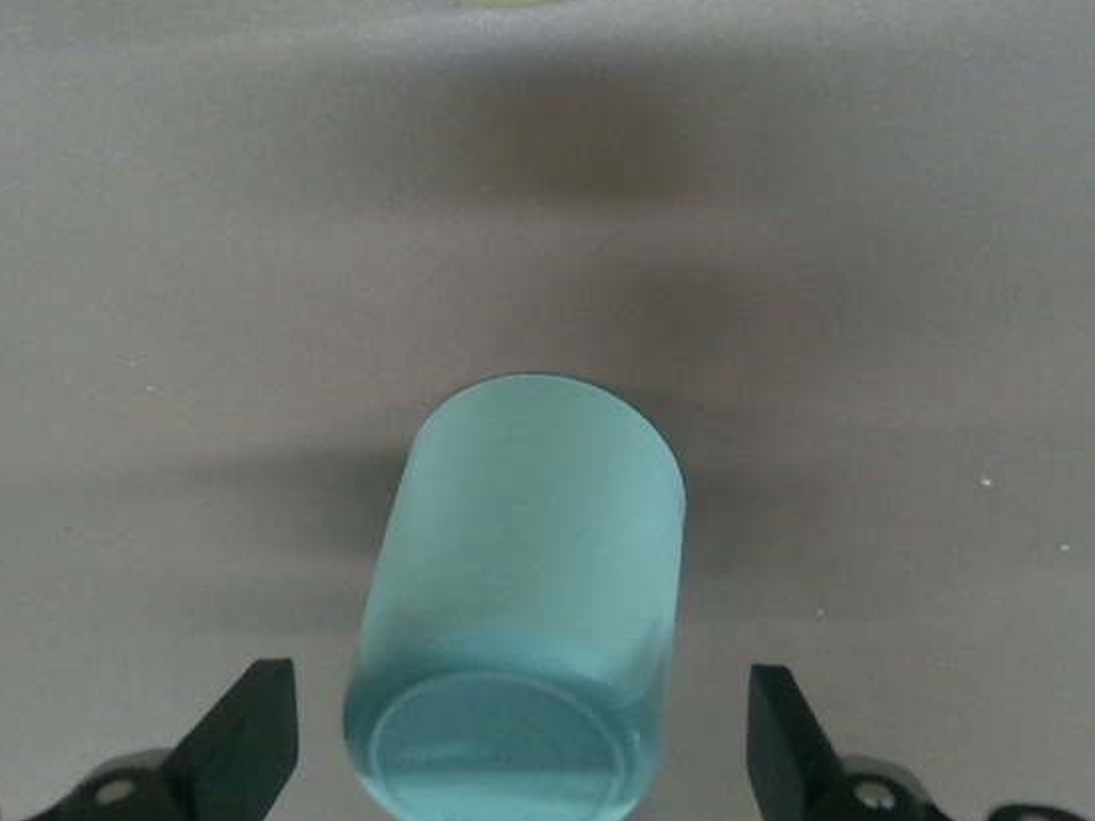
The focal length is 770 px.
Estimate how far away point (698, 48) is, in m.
0.157
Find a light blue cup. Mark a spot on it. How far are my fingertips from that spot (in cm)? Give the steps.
Where the fingertips would meet: pixel (530, 682), depth ≈ 16.4 cm
Light blue cup: pixel (503, 708), depth ≈ 12.5 cm
Ahead = object depth - fingertip depth = 12.5 - 16.4 = -3.9 cm
Right of the fingertips ≈ -0.2 cm
Down from the fingertips ≈ -1.0 cm
Total distance = sqrt(ahead^2 + right^2 + down^2) = sqrt((-3.9)^2 + (-0.2)^2 + (-1.0)^2) = 4.0 cm
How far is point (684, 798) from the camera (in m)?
0.254
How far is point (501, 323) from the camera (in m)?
0.185
